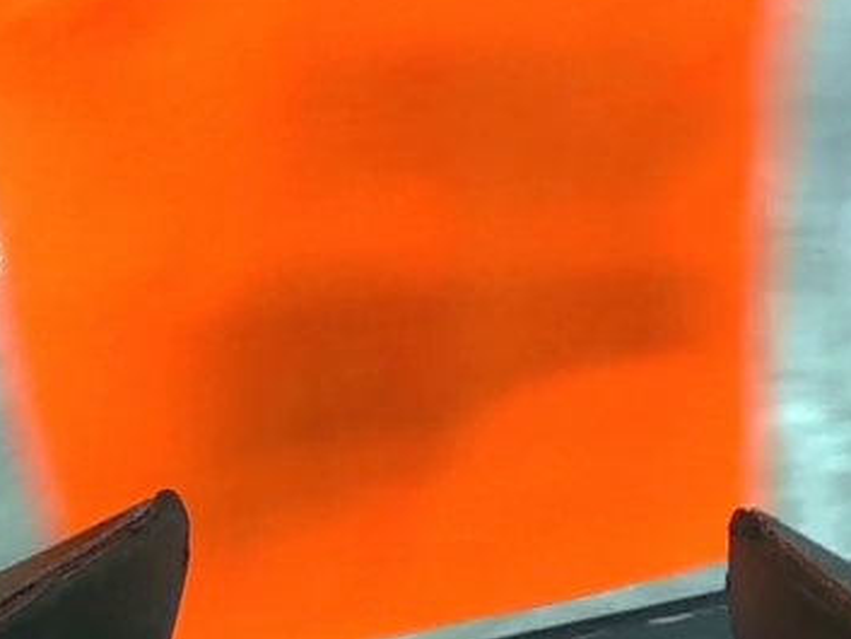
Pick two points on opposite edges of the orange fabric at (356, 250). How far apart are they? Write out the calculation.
Physical size ≈ 17.9 cm
Edge pixels: (1, 250), (763, 250)
Apparent size = 763 - 1 = 762 px
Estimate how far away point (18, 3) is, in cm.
17.8
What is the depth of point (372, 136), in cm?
20.1
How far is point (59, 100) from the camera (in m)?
0.186
